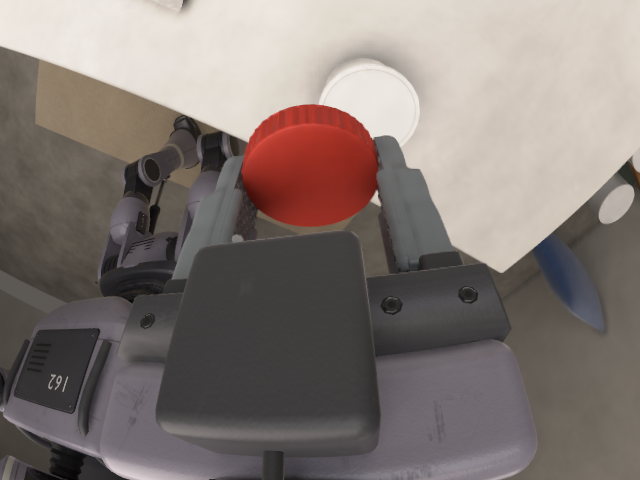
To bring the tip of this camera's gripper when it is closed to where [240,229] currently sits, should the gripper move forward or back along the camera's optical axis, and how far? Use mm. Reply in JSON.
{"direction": "back", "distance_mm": 23}

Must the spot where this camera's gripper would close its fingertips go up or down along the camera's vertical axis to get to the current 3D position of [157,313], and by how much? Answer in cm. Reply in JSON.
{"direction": "down", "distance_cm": 5.3}

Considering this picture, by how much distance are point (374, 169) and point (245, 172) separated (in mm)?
54

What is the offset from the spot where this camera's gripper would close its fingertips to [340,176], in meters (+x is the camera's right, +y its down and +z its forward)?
(0.012, 0.007, -0.017)

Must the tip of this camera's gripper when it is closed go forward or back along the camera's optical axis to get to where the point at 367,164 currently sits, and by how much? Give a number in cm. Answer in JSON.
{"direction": "back", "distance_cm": 2.2}

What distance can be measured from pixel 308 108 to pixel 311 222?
2.25 inches

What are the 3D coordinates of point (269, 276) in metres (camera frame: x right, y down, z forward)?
(-0.008, 0.006, 0.052)

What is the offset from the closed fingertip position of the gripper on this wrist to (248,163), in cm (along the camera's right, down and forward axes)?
(-2.6, 0.3, -2.5)

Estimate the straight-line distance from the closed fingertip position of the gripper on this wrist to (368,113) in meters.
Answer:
0.249

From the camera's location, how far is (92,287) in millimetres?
2178

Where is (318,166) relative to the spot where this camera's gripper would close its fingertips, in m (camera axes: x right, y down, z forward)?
(0.003, 0.004, -0.022)

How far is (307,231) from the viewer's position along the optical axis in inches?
69.18

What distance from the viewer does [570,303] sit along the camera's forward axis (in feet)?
3.888

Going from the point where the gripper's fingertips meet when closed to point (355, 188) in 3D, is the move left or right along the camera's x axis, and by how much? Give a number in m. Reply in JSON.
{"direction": "right", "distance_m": 0.019}

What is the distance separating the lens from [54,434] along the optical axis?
0.991 ft

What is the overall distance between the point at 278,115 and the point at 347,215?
0.058 m

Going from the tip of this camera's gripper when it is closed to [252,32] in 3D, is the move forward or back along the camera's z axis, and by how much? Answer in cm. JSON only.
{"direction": "forward", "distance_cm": 20.3}

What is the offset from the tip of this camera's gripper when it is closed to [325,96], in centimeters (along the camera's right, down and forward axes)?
(1.0, -13.0, 19.5)

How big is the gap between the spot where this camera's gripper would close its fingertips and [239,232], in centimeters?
4.9

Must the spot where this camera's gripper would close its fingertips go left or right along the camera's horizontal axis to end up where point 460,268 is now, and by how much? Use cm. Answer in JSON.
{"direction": "right", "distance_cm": 3.7}
